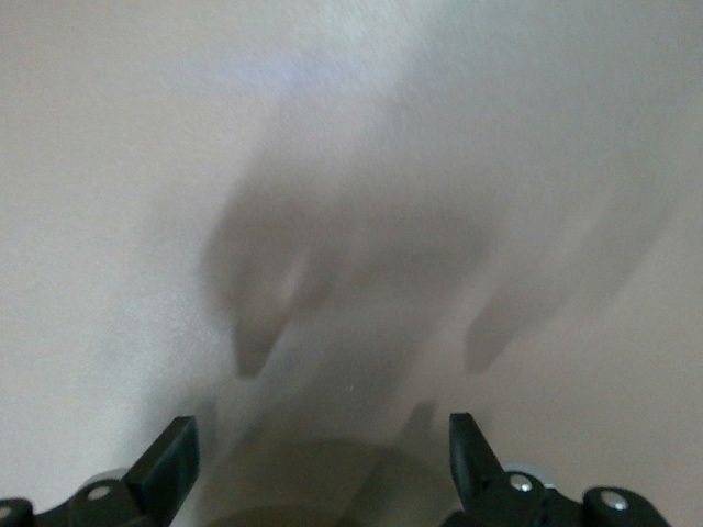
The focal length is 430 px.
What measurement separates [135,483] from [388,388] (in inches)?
3.56

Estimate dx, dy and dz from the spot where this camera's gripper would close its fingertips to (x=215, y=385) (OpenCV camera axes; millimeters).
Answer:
(-43, -12, 2)

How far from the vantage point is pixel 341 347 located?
16.1cm

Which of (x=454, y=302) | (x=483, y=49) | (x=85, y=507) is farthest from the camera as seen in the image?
(x=454, y=302)

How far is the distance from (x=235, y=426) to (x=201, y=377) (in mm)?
25

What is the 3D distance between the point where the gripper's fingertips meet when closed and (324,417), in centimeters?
0.7

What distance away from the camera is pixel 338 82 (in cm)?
13.4

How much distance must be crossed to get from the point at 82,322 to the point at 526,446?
0.18 m

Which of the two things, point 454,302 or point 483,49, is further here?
point 454,302

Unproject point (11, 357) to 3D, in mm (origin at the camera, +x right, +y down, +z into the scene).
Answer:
(-132, 36, 162)

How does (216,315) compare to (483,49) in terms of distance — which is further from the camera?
(216,315)

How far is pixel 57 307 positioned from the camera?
15.6cm

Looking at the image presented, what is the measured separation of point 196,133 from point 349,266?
0.223 feet

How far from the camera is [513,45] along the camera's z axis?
131mm

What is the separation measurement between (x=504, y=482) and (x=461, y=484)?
0.03 m

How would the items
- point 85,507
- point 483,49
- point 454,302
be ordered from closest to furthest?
point 85,507 → point 483,49 → point 454,302

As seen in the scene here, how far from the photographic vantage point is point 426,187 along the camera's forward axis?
144 millimetres

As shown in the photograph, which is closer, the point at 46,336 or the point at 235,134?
the point at 235,134

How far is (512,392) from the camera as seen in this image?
167 mm

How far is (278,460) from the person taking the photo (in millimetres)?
176

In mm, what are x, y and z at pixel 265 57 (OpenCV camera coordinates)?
(-28, -65, 132)

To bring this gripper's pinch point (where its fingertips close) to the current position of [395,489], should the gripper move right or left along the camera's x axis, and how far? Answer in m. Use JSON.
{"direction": "right", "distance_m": 0.029}

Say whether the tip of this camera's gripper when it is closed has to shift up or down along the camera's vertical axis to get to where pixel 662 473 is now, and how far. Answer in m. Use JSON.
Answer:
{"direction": "down", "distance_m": 0.029}

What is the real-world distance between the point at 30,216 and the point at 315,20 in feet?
0.39

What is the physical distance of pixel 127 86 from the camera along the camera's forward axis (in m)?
0.13

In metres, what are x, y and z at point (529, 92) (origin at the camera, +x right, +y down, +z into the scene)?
(0.056, -0.055, 0.135)

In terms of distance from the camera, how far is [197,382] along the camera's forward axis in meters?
0.17
